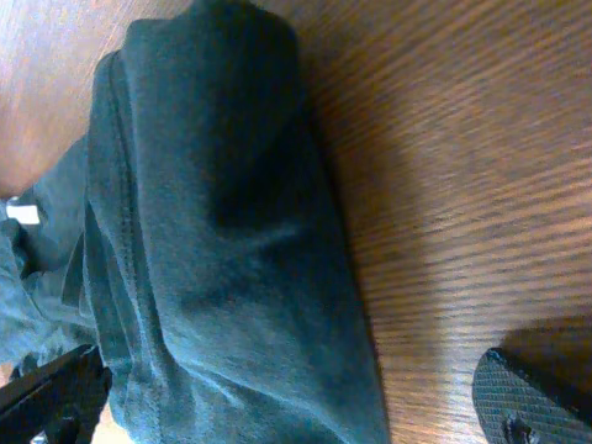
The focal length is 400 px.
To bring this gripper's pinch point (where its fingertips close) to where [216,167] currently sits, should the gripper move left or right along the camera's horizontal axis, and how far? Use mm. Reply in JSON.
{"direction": "left", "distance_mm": 18}

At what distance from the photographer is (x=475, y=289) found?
0.316ft

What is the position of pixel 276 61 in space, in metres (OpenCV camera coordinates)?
(-0.005, -0.042, 0.104)

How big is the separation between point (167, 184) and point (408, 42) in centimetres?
7.0

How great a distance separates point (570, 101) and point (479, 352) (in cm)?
6.0

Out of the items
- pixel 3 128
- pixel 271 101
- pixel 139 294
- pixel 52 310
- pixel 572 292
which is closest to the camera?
pixel 572 292

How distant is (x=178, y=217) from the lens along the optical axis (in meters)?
0.10

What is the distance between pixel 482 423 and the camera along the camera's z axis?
0.09 metres

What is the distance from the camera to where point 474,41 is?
86mm

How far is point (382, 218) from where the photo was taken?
11.1cm

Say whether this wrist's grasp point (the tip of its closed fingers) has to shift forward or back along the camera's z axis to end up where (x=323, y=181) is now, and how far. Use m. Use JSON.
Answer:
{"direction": "forward", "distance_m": 0.019}

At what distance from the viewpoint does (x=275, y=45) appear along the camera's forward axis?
104mm

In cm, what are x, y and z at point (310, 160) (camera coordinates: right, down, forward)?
(0.4, -1.7, 11.2)

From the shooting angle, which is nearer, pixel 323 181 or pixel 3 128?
pixel 323 181

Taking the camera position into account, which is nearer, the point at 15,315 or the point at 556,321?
the point at 556,321

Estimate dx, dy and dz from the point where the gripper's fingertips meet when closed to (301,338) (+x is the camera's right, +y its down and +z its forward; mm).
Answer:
(3, -3, 13)

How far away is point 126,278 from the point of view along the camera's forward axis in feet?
0.52

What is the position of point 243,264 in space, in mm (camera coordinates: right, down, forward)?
(-13, 11, 103)

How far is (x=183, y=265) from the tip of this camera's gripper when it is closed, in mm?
39

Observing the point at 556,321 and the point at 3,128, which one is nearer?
the point at 556,321

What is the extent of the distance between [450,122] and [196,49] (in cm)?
6.3

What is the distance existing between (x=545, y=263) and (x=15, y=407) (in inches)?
4.05

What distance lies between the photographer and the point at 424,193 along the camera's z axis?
101mm

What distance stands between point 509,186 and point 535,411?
4.5cm

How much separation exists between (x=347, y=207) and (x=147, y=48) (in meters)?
0.07

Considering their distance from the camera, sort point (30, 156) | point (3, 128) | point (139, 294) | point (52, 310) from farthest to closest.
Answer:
point (3, 128) > point (30, 156) > point (52, 310) > point (139, 294)

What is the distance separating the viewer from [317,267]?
0.11 metres
